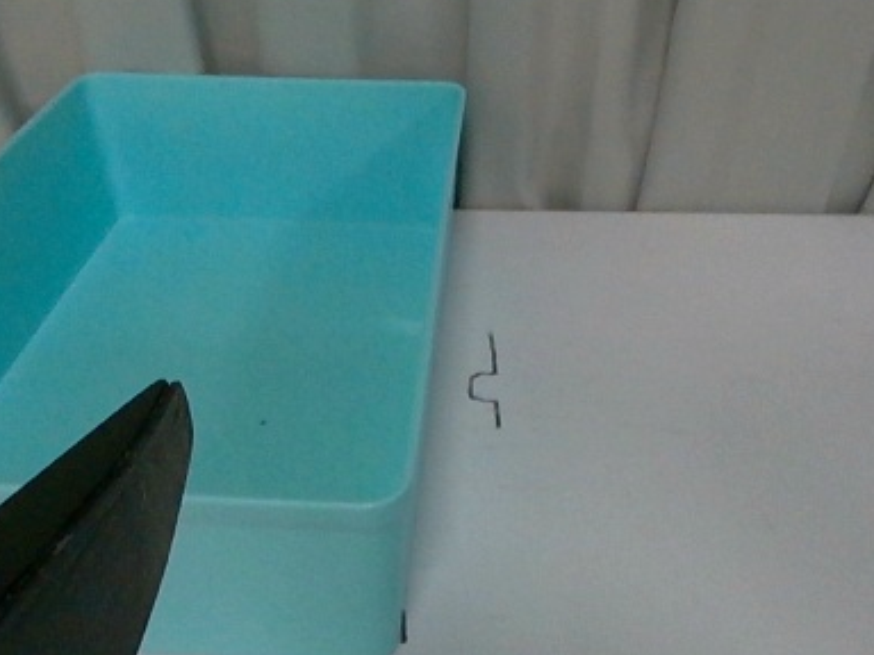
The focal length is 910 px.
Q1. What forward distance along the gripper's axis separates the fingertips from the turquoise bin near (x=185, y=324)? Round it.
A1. 13 in

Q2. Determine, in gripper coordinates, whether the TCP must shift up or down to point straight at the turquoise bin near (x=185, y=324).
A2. down

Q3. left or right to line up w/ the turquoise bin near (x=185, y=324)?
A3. left

